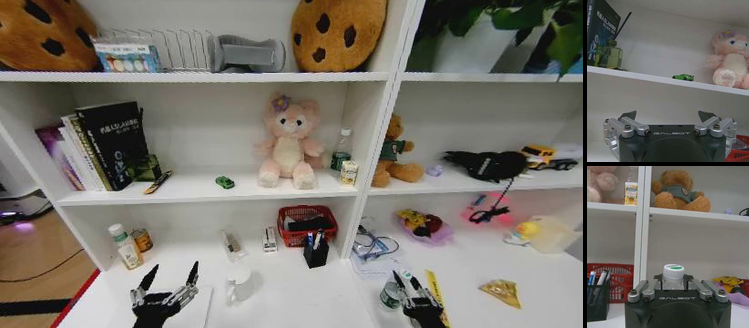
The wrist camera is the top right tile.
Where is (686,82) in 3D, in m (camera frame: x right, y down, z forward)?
(0.059, 0.004, 0.420)

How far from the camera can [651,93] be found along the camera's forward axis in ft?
2.13

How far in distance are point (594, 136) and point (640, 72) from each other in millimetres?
382

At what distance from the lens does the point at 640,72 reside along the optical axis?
2.097ft

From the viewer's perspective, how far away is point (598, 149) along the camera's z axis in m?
0.55

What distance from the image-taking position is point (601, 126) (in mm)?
624

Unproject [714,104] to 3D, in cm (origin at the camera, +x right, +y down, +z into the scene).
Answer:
(23.5, 11.8, 68.9)

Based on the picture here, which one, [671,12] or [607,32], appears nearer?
[607,32]

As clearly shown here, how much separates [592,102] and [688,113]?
0.47m

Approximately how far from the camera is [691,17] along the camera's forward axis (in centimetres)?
66.3

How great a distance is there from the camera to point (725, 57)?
58.7cm

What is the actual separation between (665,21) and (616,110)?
19.51 inches

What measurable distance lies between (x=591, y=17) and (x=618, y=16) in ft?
0.63

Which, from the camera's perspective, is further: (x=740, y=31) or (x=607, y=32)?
(x=740, y=31)

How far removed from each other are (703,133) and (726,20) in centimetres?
67.1

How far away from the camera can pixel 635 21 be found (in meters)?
0.63

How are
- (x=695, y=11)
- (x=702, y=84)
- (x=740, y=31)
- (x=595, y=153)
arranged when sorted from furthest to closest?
(x=740, y=31)
(x=695, y=11)
(x=595, y=153)
(x=702, y=84)

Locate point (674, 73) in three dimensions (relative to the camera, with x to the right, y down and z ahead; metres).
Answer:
(0.033, -0.037, 0.660)

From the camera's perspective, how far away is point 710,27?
67.7 cm

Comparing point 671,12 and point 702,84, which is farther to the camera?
point 671,12

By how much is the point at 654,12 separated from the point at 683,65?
0.29 m

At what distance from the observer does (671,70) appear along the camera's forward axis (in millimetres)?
657

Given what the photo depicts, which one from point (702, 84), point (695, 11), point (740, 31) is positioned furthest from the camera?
point (740, 31)
